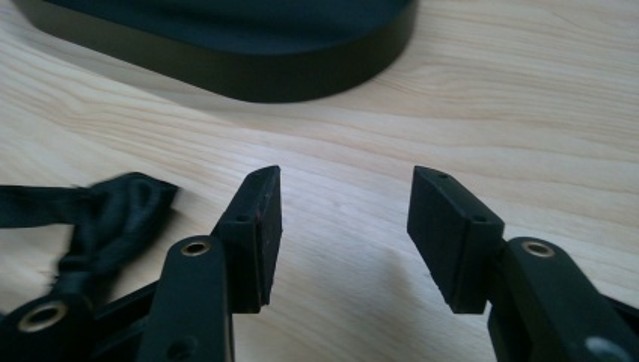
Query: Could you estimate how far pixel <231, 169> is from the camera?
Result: Its depth is about 14.7 cm.
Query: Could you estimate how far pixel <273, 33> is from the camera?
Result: Its depth is about 19.4 cm.
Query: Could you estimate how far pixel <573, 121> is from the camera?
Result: Its depth is about 15.0 cm.
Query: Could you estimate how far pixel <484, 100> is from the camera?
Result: Its depth is about 16.0 cm.
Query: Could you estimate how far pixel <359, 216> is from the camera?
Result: Its depth is about 13.2 cm.
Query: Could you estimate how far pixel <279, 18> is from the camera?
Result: Its depth is about 20.1 cm.
